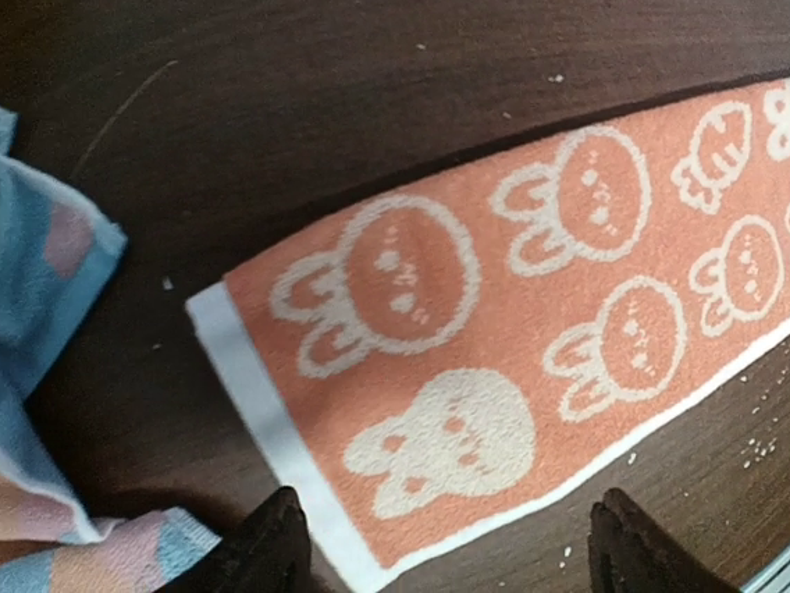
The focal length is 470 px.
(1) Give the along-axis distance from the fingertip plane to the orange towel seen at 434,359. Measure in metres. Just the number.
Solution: 0.063
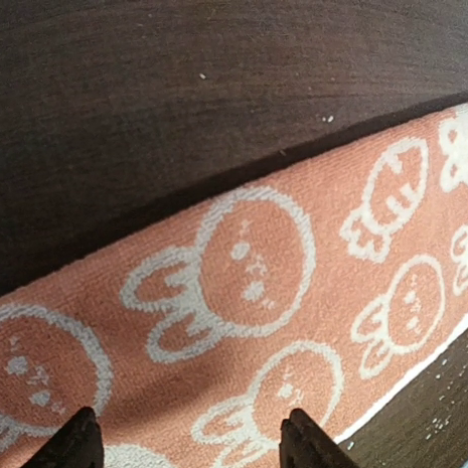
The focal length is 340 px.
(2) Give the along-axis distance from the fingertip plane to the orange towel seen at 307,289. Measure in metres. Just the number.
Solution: 0.039
